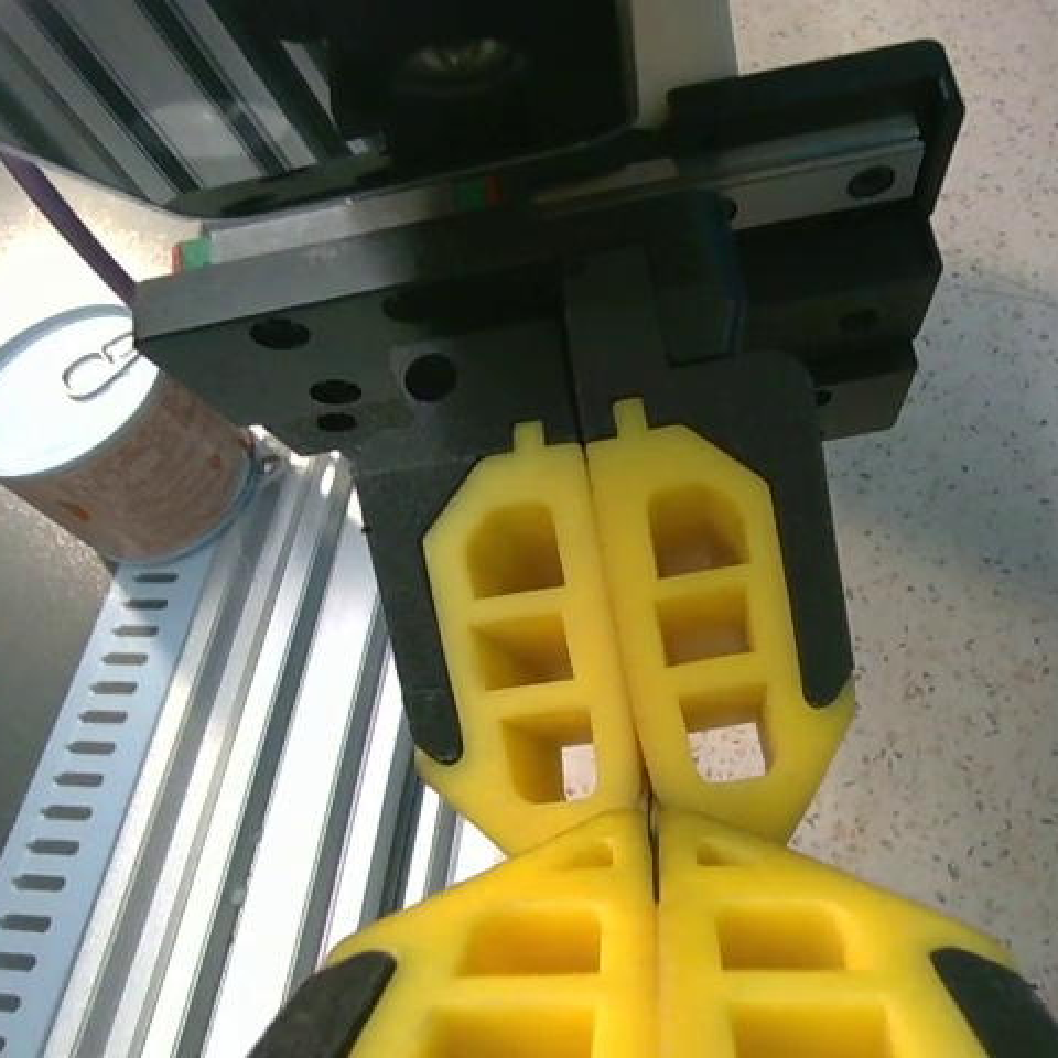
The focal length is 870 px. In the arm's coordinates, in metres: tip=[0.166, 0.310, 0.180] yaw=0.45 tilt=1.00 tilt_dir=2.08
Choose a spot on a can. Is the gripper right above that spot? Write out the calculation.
Can: at (67, 417)
Where the gripper would land: (717, 971)
Gap right in the picture: about -0.207 m
Gap up in the picture: about 0.163 m
Picture right, in the arm's axes = (cos(yaw), sin(yaw)) = (cos(0.45), sin(0.45)) = (0.900, 0.435)
Picture up, in the arm's axes = (-sin(yaw), cos(yaw)) = (-0.435, 0.900)
Move = gap right * picture right + gap up * picture up = -0.207 * (0.900, 0.435) + 0.163 * (-0.435, 0.900) = (-0.257, 0.057) m
New position = tip + move = (0.166, 0.310) + (-0.257, 0.057) = (-0.091, 0.367) m
Distance to move = sqrt((-0.257)^2 + 0.057^2) = 0.263 m
Lined up (within 0.02 m)? 0.263 >= 0.02, so no
